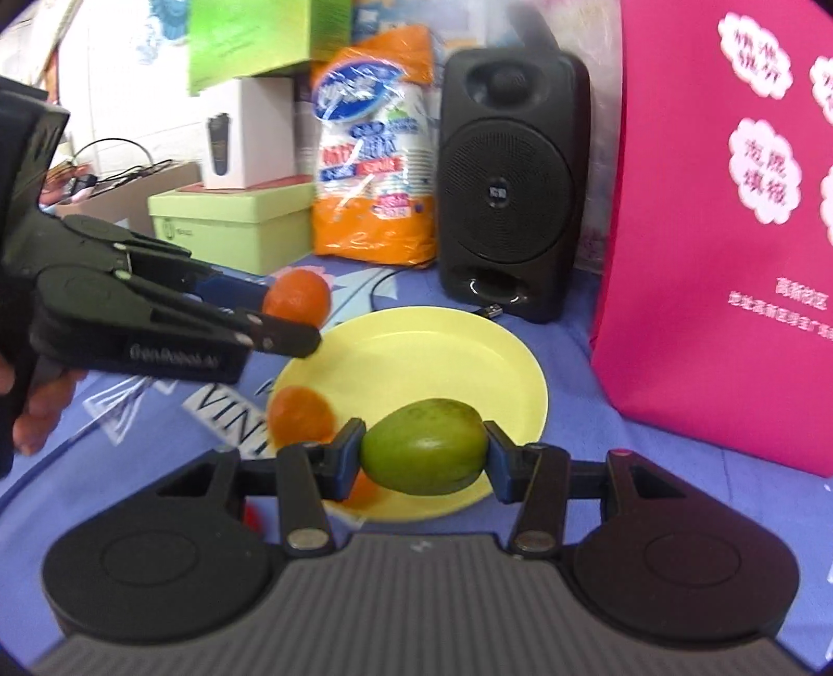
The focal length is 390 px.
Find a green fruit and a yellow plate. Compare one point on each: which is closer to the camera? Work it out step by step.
Green fruit: at (429, 446), depth ≈ 11.4 cm
Yellow plate: at (386, 360), depth ≈ 29.7 cm
Depths: 11.4 < 29.7
Closer to the camera: green fruit
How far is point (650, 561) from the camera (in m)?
0.045
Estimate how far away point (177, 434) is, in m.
0.235
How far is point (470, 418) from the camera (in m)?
0.123
